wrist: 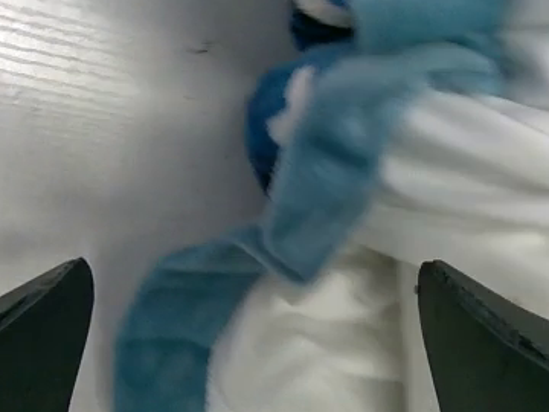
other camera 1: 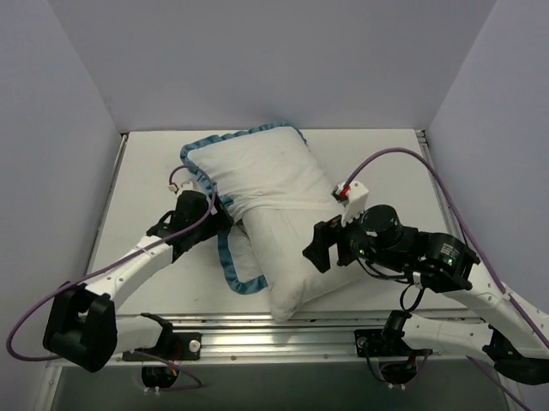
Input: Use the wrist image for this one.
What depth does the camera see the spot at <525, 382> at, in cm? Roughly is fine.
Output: 9 centimetres
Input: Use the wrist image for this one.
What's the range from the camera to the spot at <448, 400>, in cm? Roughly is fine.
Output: 12 centimetres
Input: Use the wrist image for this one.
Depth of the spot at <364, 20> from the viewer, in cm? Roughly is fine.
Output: 15 centimetres
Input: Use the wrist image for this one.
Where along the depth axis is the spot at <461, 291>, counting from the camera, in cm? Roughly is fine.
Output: 12 centimetres
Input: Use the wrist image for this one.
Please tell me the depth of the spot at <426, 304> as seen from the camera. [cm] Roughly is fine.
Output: 14 centimetres
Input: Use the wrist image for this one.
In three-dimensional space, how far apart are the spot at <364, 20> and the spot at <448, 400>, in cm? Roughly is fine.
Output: 9 centimetres
